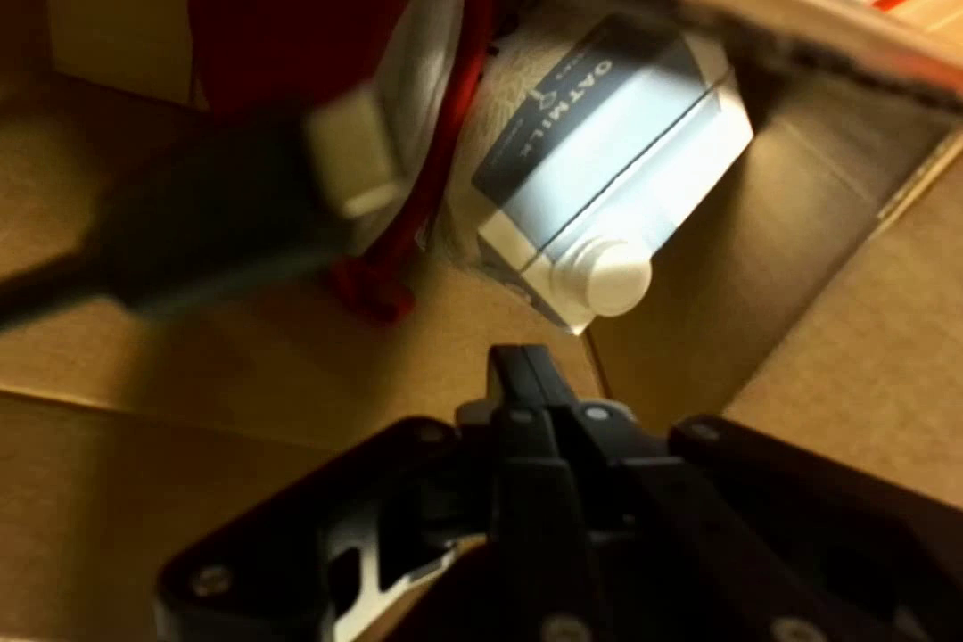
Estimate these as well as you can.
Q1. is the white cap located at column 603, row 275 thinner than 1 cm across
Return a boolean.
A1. false

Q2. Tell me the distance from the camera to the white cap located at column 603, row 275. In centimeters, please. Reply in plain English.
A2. The range from the camera to the white cap located at column 603, row 275 is 21.1 cm.

